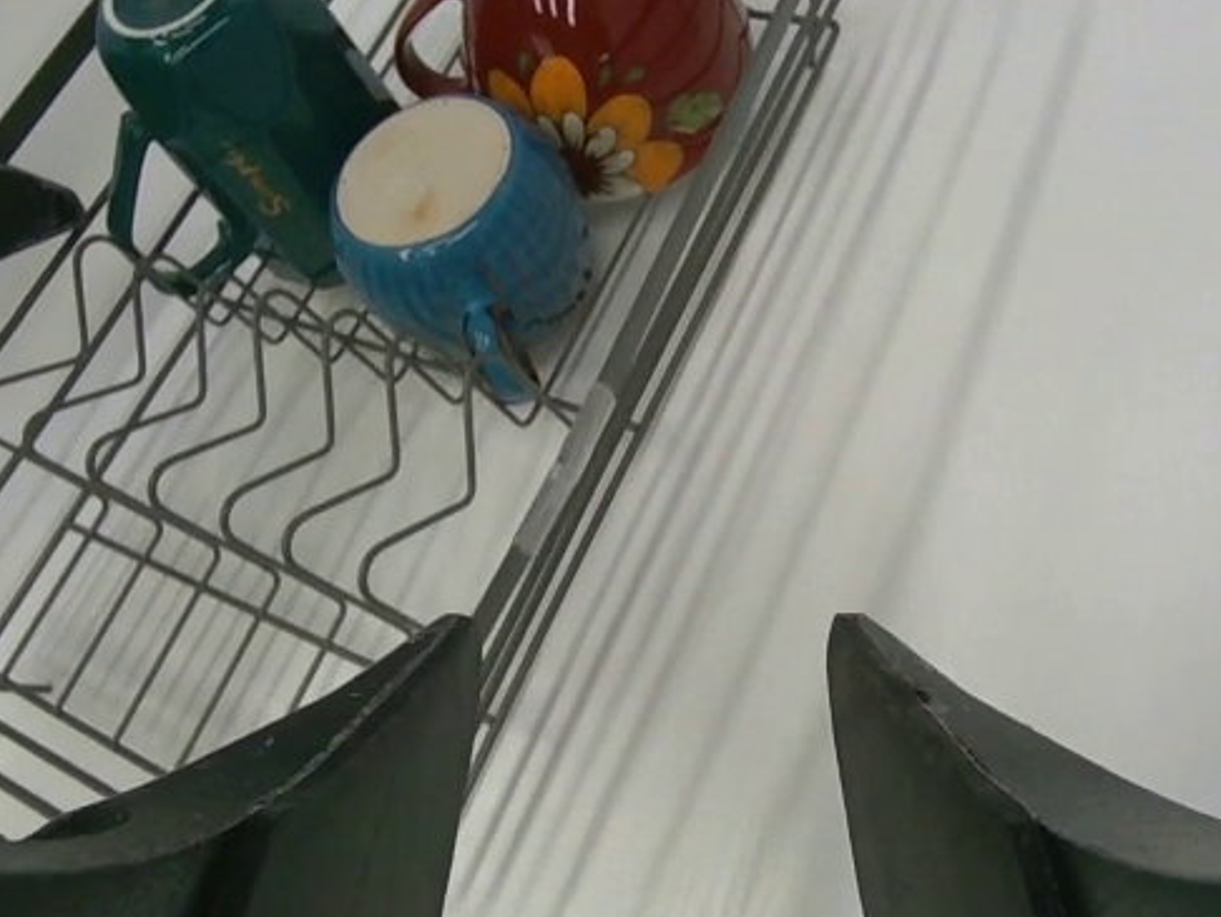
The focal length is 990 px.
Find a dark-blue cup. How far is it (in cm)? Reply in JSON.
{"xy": [455, 204], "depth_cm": 31.3}
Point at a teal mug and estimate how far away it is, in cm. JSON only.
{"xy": [237, 71], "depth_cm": 31.2}
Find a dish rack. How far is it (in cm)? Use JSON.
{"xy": [242, 486], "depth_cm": 39.5}
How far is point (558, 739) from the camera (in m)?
0.328
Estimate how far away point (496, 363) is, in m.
0.317
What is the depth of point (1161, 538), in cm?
31.1
